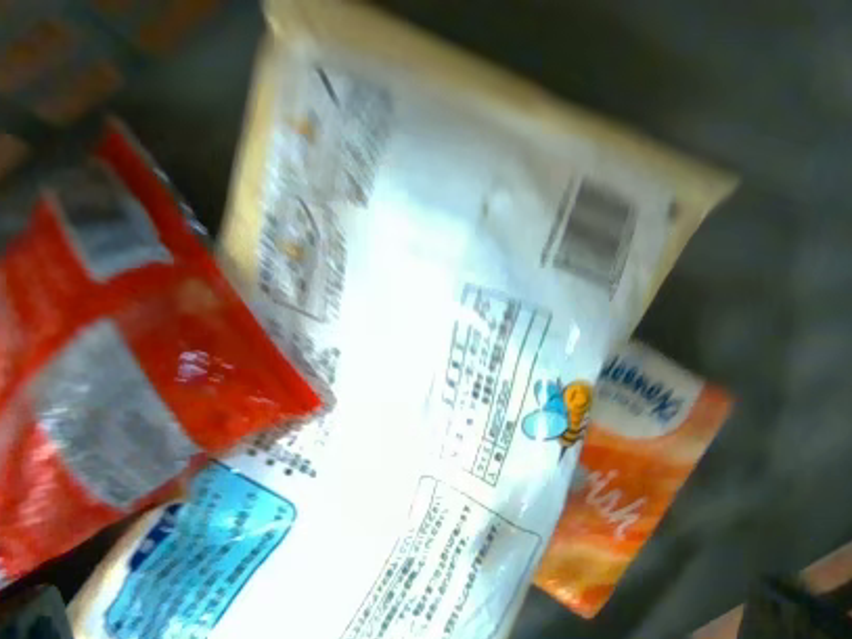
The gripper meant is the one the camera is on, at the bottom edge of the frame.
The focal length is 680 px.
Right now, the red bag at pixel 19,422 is 5.4 inches from the gripper tips.
